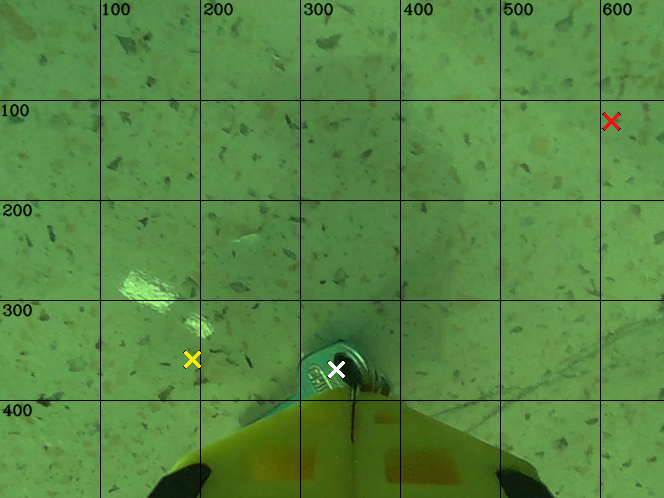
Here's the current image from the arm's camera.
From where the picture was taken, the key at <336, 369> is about 9.8 centimeters away.
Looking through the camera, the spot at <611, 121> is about 8.8 centimeters away.
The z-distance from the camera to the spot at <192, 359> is 10.2 centimeters.
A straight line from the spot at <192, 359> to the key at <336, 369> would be 3.2 centimeters long.
